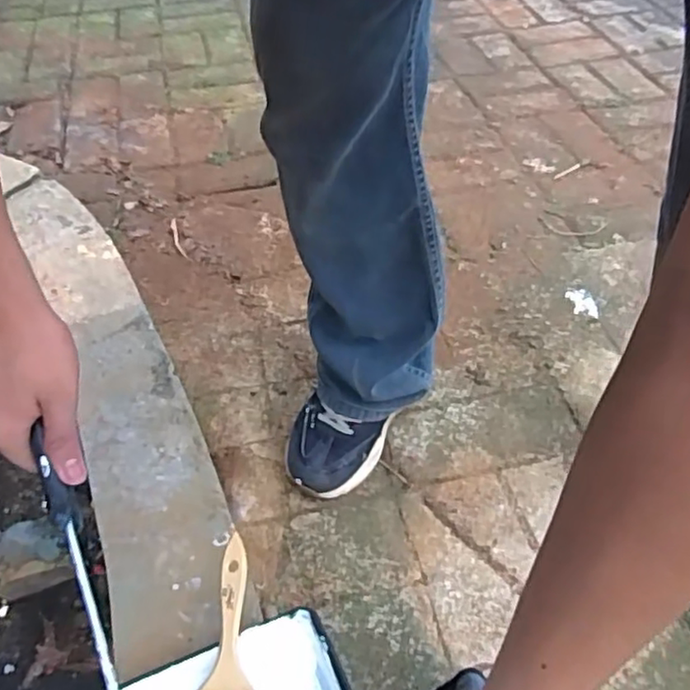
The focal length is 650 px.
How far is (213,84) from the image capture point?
152.2 cm

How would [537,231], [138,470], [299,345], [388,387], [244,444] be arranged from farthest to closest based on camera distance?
[537,231], [299,345], [244,444], [388,387], [138,470]

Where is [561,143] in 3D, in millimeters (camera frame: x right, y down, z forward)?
(437, -406, 1339)

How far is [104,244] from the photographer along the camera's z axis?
0.960 m

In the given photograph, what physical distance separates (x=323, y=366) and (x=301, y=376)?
0.495 ft

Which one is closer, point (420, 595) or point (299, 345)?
point (420, 595)

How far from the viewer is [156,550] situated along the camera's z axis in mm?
598

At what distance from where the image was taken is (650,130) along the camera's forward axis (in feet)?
4.459

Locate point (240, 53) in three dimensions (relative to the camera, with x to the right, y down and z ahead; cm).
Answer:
(-25.6, -71.1, 161.2)

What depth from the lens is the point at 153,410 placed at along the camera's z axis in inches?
28.51

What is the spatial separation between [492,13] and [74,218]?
4.273ft

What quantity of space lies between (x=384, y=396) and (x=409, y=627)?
0.812 feet

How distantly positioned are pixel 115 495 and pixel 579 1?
72.56 inches

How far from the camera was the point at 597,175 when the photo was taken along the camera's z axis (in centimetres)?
124.6

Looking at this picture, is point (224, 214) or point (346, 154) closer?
point (346, 154)

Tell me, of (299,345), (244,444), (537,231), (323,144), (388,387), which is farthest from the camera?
(537,231)

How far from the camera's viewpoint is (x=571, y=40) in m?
1.683

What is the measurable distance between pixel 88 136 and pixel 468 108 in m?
0.798

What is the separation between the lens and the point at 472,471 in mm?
813

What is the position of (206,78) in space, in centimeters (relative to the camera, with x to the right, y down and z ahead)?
(-32.6, -62.4, 154.7)

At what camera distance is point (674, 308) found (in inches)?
9.30

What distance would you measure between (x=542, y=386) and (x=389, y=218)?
0.395m

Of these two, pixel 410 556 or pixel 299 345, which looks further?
pixel 299 345
